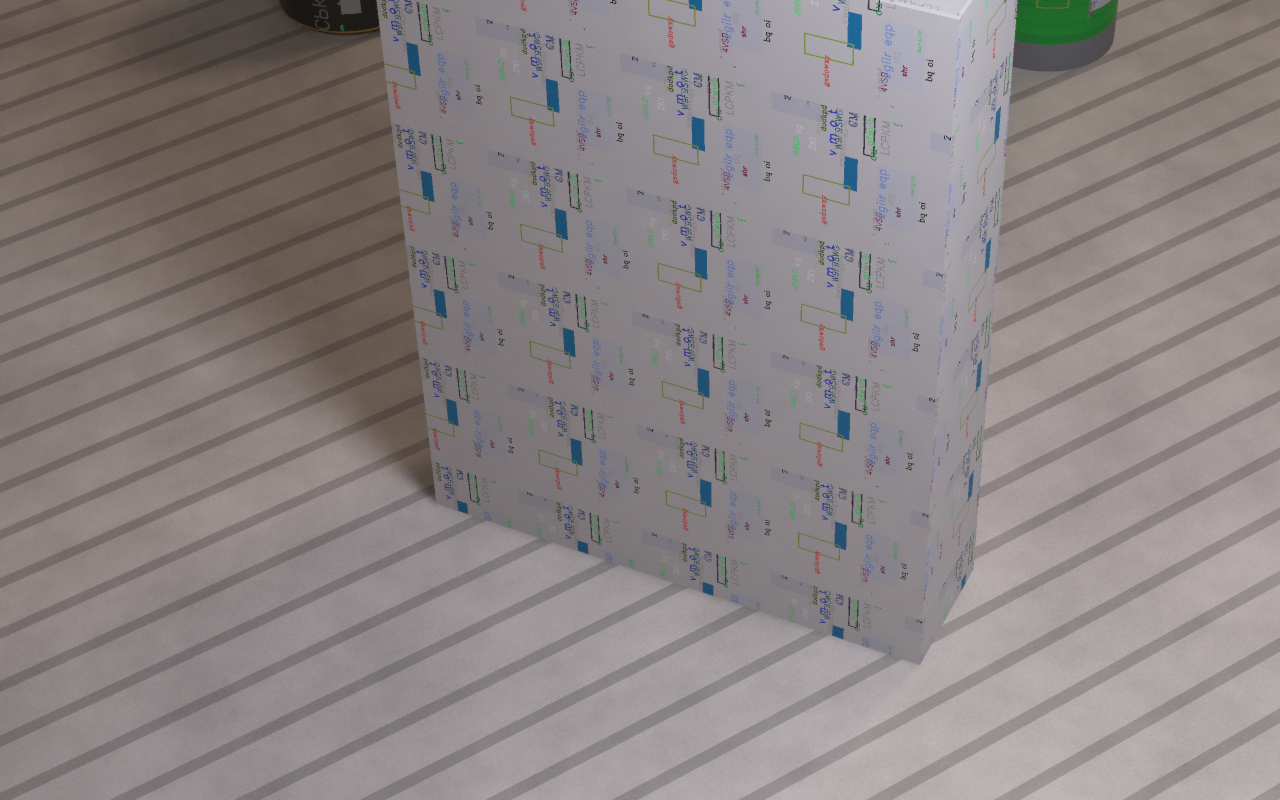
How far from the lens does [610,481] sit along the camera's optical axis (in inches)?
36.20

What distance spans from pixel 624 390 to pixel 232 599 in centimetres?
17.5

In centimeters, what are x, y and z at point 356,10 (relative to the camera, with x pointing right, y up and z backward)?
(-13.6, 18.7, -121.2)

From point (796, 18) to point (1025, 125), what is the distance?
421 mm

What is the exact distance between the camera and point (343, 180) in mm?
1136

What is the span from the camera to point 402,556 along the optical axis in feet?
3.133

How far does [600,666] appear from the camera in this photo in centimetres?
91.0

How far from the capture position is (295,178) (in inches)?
44.83

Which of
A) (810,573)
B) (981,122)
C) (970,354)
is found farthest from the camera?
(810,573)

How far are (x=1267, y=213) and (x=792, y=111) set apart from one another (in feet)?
1.294

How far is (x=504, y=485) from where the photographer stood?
37.36 inches

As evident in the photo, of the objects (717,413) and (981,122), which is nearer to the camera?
(981,122)

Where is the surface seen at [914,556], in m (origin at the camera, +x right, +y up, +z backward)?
(0.095, -0.054, -0.870)

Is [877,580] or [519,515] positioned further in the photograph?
[519,515]

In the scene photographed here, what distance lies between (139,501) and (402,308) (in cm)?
14.9

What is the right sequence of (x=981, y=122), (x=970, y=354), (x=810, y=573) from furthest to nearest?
(x=810, y=573)
(x=970, y=354)
(x=981, y=122)

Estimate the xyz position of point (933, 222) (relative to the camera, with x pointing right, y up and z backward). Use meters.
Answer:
(0.090, 0.054, -0.774)

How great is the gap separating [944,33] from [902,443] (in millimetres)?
163

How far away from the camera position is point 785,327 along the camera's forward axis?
831mm

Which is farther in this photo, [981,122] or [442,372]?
[442,372]

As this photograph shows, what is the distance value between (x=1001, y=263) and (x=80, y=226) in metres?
0.404

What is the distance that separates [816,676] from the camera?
35.53 inches

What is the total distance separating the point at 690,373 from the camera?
0.865 meters
